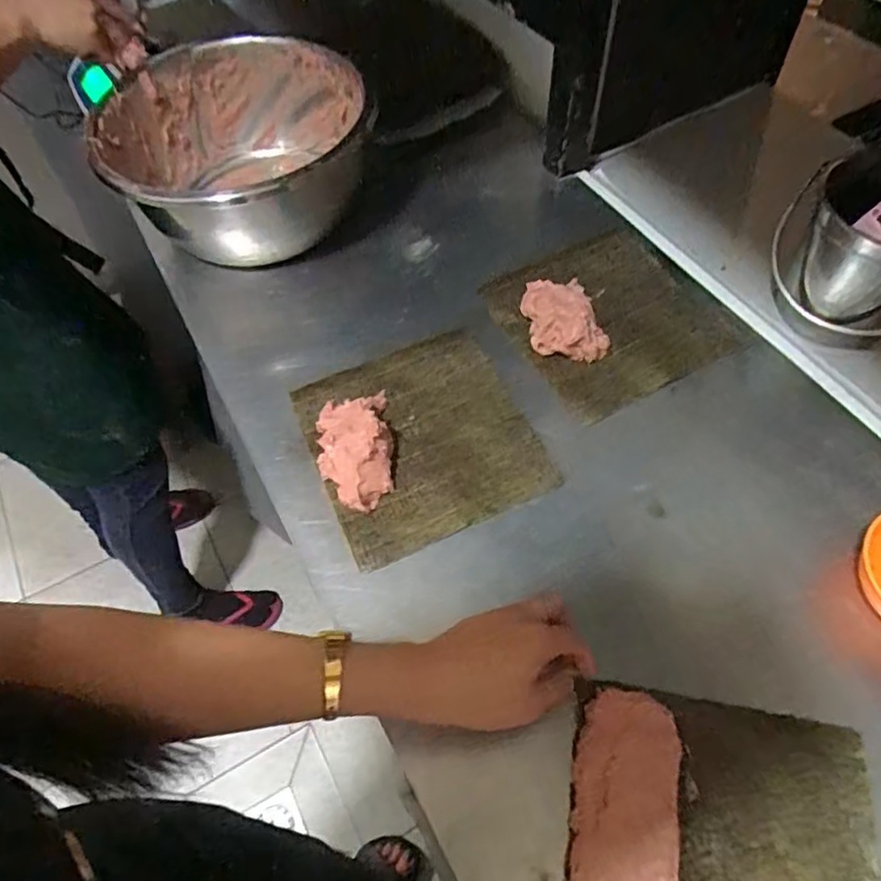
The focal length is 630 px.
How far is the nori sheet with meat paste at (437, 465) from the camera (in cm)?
55.0
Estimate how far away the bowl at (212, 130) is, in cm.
68.8
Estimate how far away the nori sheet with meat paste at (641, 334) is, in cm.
62.4
